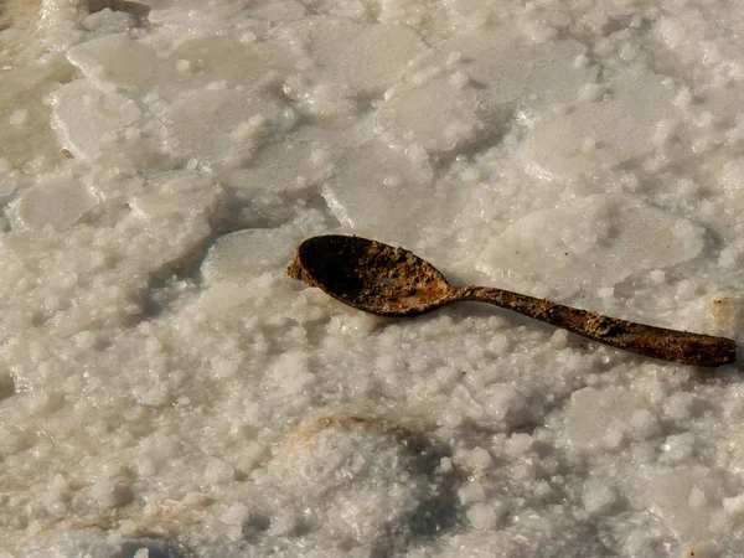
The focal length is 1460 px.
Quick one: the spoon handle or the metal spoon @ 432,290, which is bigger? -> The metal spoon.
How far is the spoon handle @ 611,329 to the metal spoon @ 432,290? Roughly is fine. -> Approx. 69mm.
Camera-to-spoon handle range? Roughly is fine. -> Approx. 516mm.
